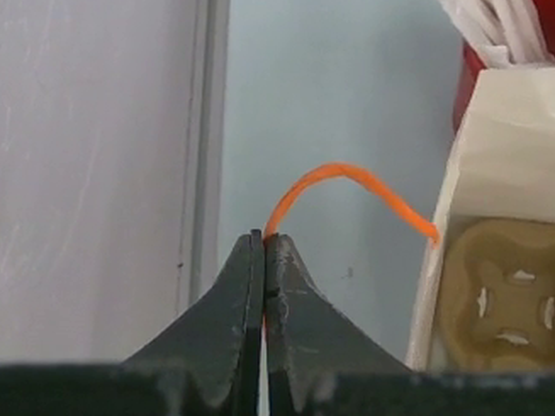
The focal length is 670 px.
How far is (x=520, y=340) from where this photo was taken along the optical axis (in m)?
0.39

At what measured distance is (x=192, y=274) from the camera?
560mm

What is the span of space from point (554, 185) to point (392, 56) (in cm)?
24.5

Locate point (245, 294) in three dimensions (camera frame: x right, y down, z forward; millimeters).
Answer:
(-5, 14, 106)

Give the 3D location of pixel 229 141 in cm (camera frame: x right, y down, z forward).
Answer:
(-4.0, -5.6, 55.2)

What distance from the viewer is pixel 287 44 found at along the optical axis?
562 mm

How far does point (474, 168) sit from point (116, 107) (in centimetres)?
26.0

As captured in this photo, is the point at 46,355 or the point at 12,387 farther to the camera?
the point at 46,355

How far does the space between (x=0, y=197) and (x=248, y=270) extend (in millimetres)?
256

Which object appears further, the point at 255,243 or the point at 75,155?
the point at 75,155

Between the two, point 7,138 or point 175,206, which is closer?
point 7,138

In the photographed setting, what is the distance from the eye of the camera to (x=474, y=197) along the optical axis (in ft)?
1.15

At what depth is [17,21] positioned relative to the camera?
1.138ft

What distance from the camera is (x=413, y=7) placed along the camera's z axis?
1.789 ft

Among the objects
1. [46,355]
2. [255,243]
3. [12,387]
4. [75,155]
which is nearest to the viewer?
[12,387]

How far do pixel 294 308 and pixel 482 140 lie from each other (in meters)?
0.21

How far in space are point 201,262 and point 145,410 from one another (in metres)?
0.53

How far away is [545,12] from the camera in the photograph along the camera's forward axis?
437 mm

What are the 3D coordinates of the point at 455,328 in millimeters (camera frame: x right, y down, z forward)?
(106, 71, 399)

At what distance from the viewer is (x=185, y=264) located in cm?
56.4

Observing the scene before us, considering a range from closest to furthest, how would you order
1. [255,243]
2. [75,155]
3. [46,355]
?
[255,243]
[46,355]
[75,155]

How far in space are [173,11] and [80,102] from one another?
192mm

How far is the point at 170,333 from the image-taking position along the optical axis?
9.1cm
